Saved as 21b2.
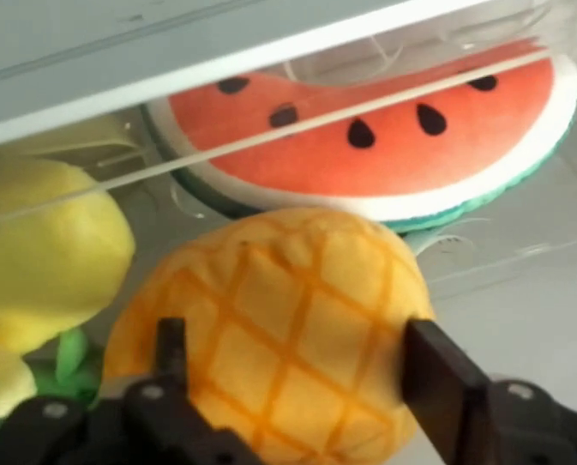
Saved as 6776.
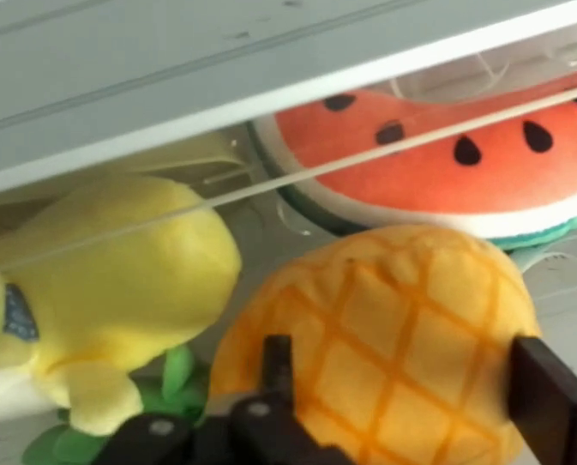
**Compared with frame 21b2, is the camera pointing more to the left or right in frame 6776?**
Left.

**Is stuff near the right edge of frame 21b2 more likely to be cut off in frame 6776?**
Yes.

